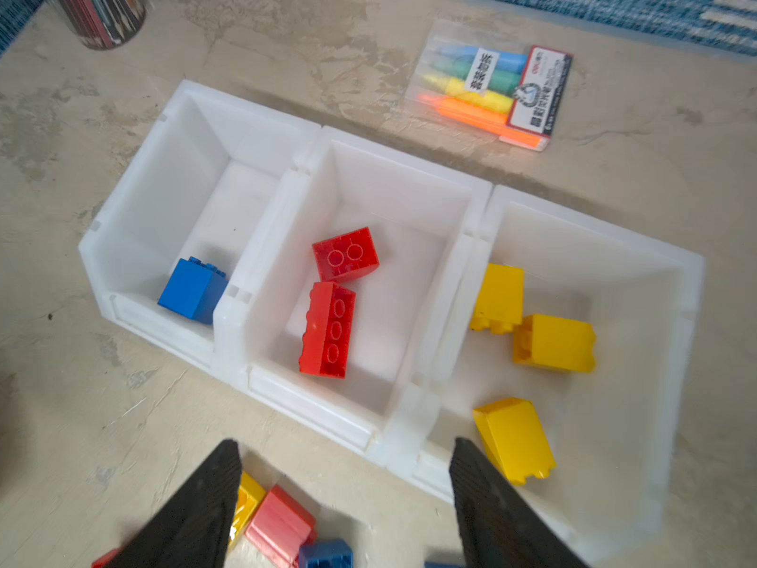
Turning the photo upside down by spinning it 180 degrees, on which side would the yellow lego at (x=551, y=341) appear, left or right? left
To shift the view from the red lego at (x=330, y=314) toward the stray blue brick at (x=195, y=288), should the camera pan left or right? left
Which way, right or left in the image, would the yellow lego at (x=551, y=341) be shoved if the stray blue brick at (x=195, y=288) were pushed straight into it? right
